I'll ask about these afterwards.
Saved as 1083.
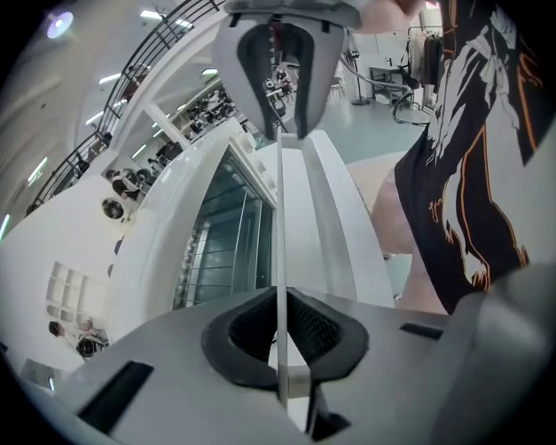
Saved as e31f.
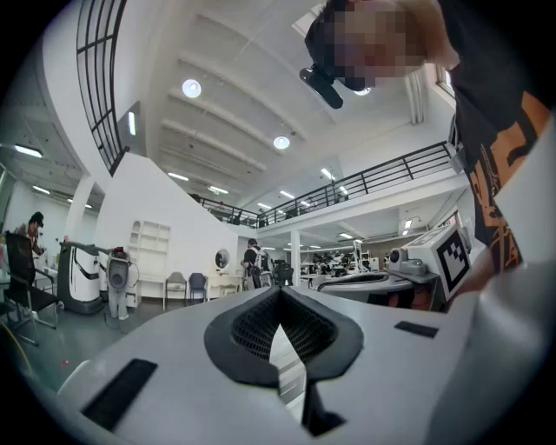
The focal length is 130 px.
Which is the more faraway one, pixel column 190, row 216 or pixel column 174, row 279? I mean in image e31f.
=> pixel column 190, row 216
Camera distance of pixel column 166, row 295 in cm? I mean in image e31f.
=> 225.0 cm
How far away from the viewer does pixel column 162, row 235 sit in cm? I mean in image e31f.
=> 254.7 cm
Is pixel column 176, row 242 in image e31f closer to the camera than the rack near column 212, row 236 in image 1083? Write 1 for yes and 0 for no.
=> 0
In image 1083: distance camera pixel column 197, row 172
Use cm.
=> 14.2 cm
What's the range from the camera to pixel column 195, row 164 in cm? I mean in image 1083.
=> 14.6 cm
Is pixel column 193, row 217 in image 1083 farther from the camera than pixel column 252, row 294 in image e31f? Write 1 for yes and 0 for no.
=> 1
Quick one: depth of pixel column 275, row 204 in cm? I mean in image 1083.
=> 37.9 cm
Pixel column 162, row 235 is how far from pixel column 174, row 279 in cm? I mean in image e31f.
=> 110.8 cm
